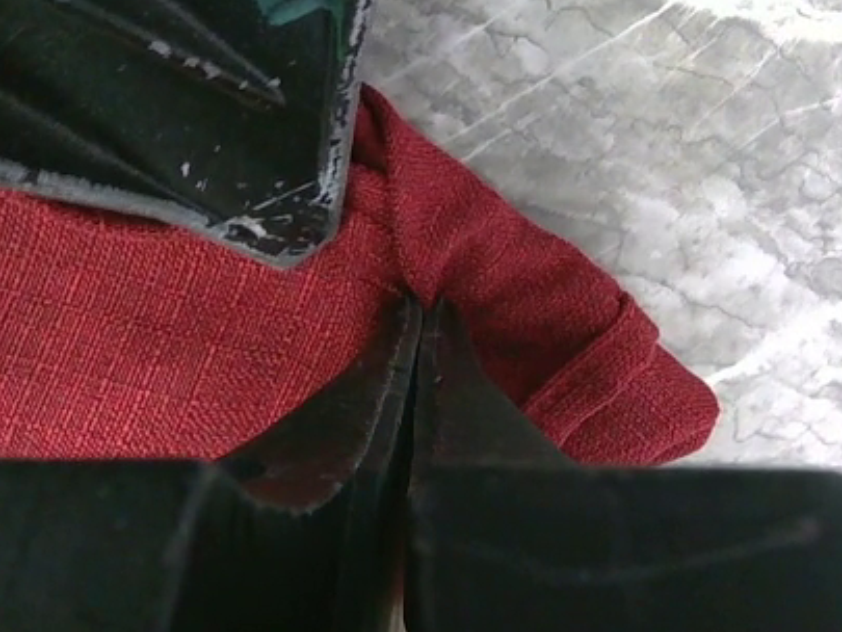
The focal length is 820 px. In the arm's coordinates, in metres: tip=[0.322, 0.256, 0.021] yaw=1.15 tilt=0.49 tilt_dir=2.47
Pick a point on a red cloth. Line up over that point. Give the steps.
Red cloth: at (1, 323)
Spot straight below the gripper: (418, 293)
Gap right in the picture: about -0.070 m
Gap up in the picture: about 0.009 m, ignoring height (the point only appears below the landing spot because of the viewpoint)
Picture right, in the arm's axes = (cos(yaw), sin(yaw)) = (cos(1.15), sin(1.15)) = (0.408, 0.913)
Picture up, in the arm's axes = (-sin(yaw), cos(yaw)) = (-0.913, 0.408)
Move = gap right * picture right + gap up * picture up = -0.070 * (0.408, 0.913) + 0.009 * (-0.913, 0.408) = (-0.037, -0.060) m
New position = tip + move = (0.322, 0.256) + (-0.037, -0.060) = (0.285, 0.196) m
Distance to move = sqrt((-0.037)^2 + (-0.060)^2) = 0.070 m
Lined up already (within 0.02 m)? 0.070 >= 0.02, so no
